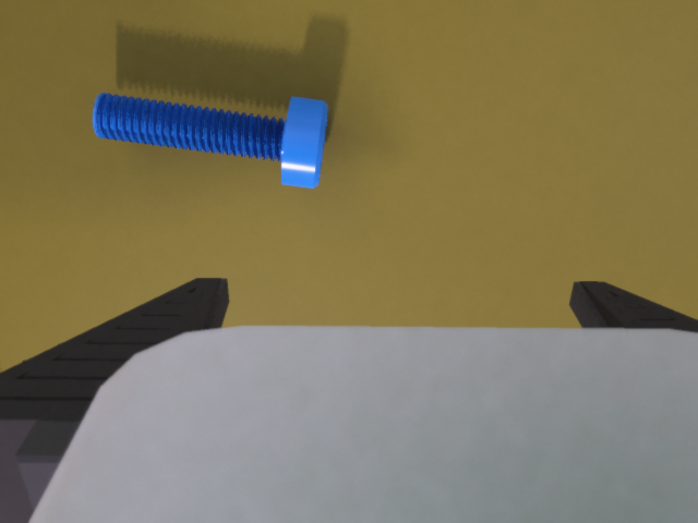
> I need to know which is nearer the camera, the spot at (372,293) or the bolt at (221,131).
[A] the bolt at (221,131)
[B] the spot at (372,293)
A
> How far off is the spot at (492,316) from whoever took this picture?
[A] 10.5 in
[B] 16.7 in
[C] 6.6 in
C
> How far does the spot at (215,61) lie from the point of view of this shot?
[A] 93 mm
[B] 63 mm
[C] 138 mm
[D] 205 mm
C
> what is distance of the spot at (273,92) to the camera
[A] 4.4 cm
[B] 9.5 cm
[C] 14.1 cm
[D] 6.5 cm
C
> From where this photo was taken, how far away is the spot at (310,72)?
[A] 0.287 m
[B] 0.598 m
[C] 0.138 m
C
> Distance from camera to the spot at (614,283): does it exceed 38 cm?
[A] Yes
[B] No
B
